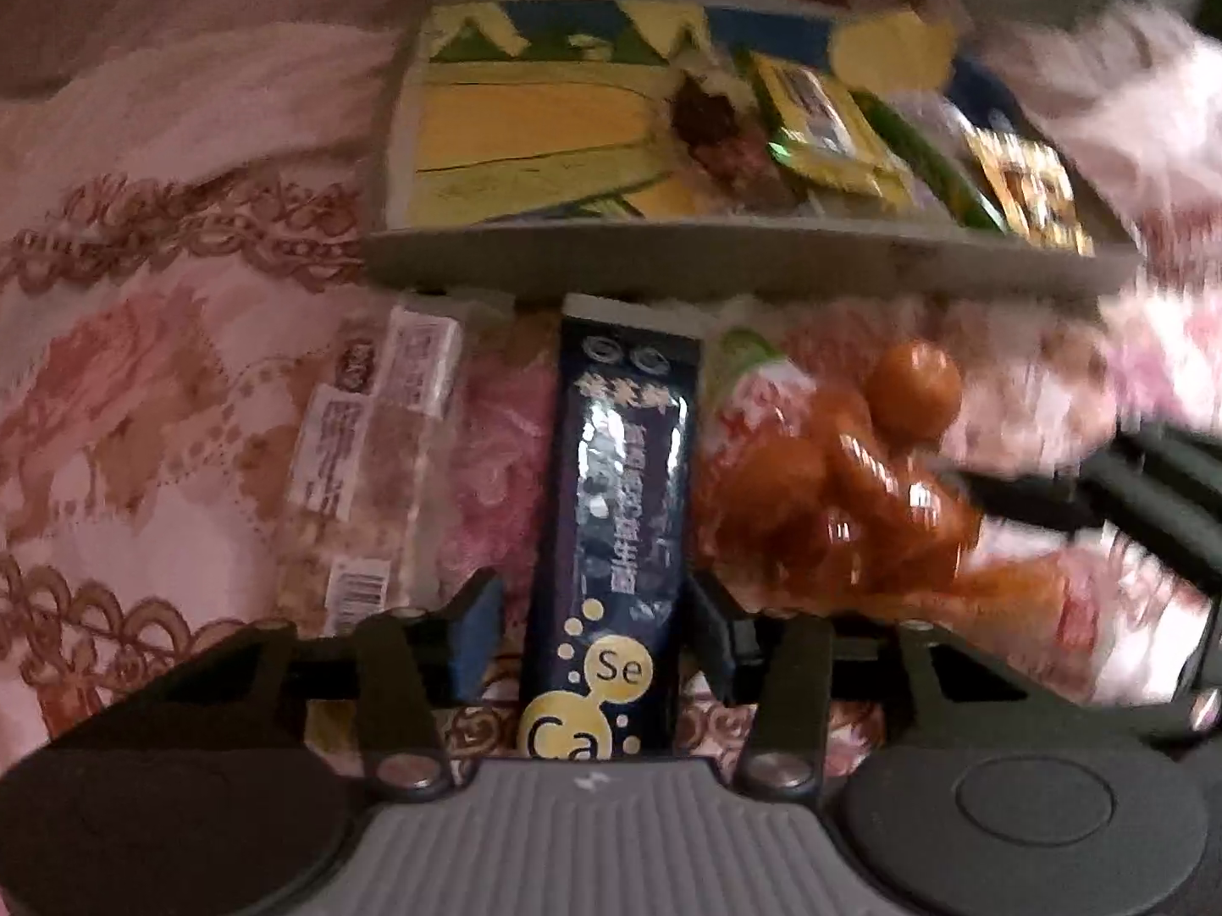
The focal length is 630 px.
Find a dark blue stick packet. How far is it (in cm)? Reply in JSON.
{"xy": [616, 516], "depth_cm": 14.8}
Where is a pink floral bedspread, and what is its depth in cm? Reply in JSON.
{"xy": [95, 391], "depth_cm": 17.2}
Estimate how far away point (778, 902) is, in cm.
4.1
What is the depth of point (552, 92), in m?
0.284
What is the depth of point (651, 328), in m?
0.184
